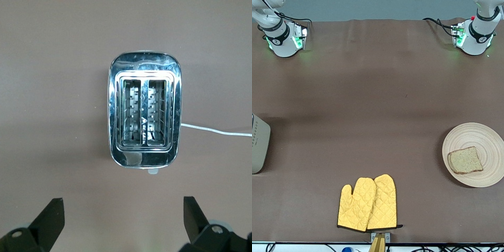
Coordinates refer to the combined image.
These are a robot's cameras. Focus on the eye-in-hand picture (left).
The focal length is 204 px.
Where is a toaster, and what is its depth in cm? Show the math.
Location: (145, 122)
Edge pixels: (144, 51), (144, 168)
Size in pixels = 168 - 51 = 117 px
Physical size ≈ 24.7 cm
Depth = focal length × physical size / size in pixels = 204 × 24.7 / 117 = 43.1 cm
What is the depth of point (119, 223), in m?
0.673
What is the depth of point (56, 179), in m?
0.647
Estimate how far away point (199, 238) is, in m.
0.103
